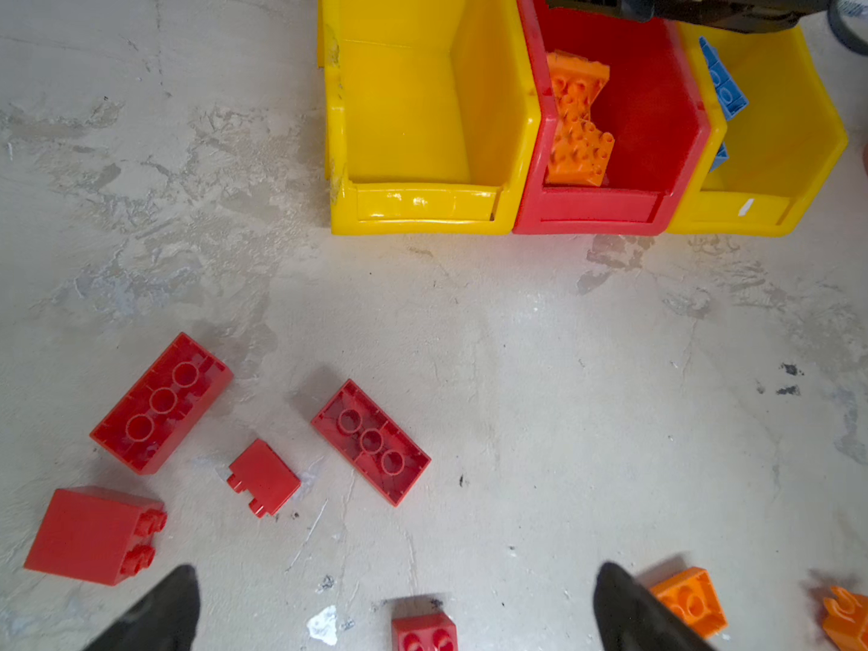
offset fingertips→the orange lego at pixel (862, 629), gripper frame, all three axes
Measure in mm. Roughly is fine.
right: 298 mm; down: 176 mm; forward: 91 mm
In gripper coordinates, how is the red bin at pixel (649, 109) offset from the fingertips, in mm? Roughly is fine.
right: 186 mm; up: 101 mm; forward: 266 mm
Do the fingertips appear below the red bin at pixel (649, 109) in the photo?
yes
